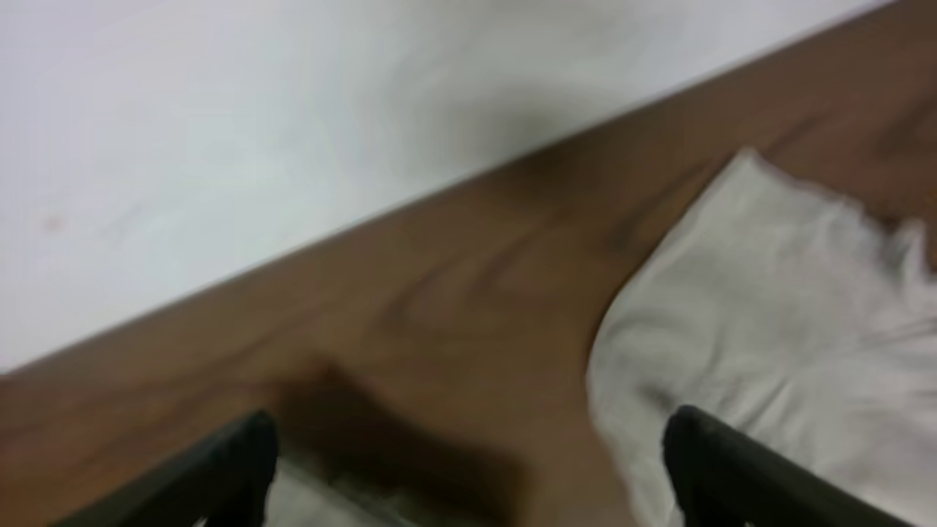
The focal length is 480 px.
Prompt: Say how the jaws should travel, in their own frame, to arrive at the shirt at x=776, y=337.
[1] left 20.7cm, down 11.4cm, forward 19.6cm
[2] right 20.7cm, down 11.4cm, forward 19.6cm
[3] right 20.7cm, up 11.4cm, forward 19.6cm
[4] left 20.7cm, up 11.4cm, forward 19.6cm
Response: [2] right 20.7cm, down 11.4cm, forward 19.6cm

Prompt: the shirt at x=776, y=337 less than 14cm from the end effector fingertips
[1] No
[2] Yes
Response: [1] No

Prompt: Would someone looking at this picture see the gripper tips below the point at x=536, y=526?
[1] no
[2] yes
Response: [1] no

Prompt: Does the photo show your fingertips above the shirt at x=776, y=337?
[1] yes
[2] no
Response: [2] no

